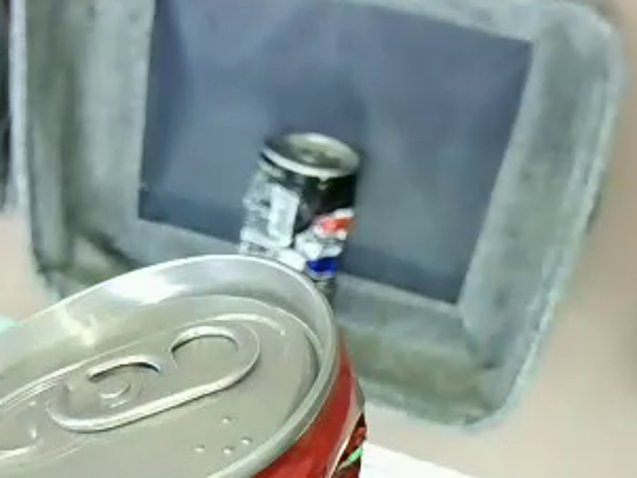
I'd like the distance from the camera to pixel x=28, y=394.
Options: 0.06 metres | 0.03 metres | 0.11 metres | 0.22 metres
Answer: 0.11 metres
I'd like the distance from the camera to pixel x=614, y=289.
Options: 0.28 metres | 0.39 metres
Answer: 0.39 metres
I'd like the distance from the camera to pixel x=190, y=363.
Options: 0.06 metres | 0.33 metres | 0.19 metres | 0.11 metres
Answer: 0.11 metres
